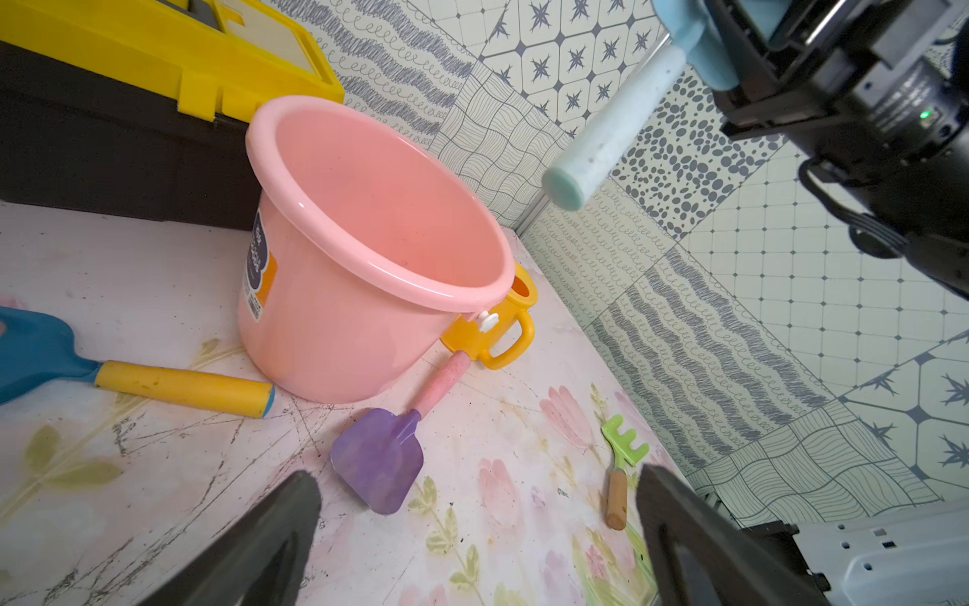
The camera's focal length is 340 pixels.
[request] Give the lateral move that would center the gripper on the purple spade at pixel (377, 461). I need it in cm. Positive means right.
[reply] -8.9
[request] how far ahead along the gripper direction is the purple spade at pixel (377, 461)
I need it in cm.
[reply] 14.3
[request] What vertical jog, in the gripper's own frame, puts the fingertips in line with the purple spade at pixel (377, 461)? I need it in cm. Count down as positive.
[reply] 16.9
